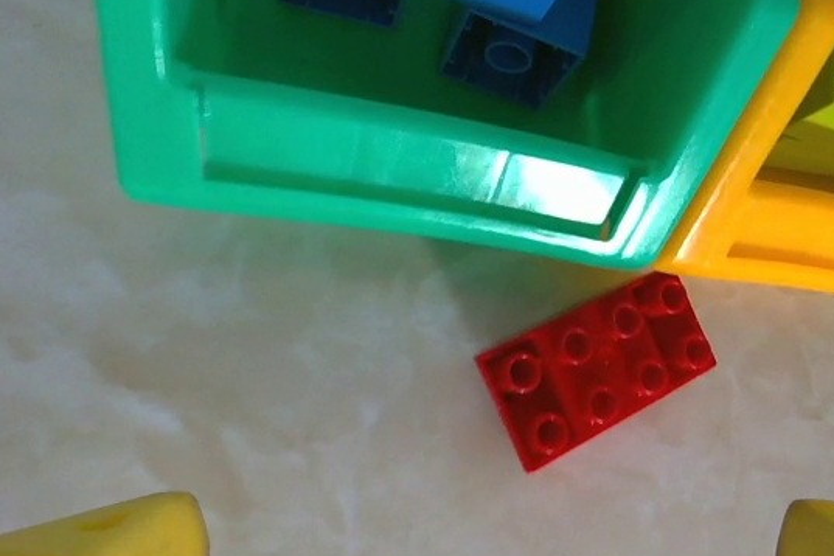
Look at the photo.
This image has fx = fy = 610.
### one word, left or right: which side of the green container at column 257, row 106 is the red lego at column 578, row 375 on in the picture?
right

### Hey, if I want the gripper to line up with the green container at column 257, row 106, should it head down or up in the picture?
up

### quick one: in the image, would the red lego at column 578, row 375 go down or up to get to the green container at column 257, row 106?
up

